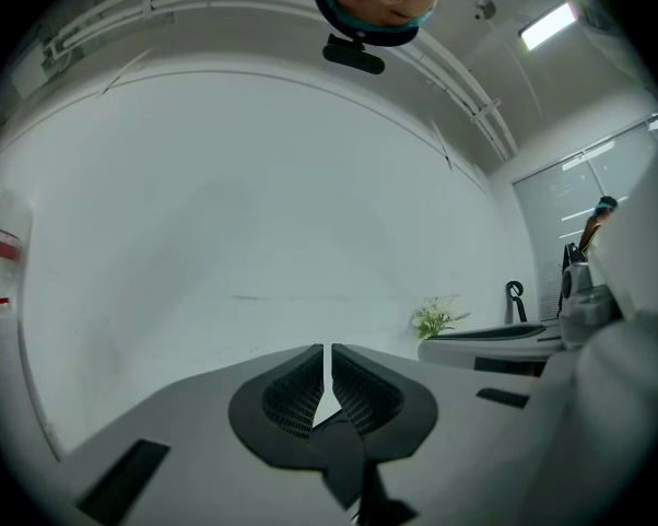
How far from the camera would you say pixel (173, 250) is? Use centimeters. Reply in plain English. Looking through the camera, pixel (173, 250) is about 31.9 cm away.
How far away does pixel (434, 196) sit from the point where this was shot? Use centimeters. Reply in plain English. Pixel (434, 196) appears at a camera distance of 80.1 cm.
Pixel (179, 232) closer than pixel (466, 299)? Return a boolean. true
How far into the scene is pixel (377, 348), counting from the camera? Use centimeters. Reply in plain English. The distance from the camera to pixel (377, 348) is 47.8 cm.
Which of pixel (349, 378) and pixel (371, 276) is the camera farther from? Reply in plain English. Given pixel (349, 378) and pixel (371, 276), the farther one from the lens is pixel (371, 276).
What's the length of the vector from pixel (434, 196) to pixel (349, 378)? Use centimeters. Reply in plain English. The vector from pixel (434, 196) to pixel (349, 378) has a length of 102.1 cm.
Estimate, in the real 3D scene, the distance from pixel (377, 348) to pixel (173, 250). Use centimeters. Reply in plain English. The straight-line distance between pixel (377, 348) and pixel (173, 250) is 64.3 cm.
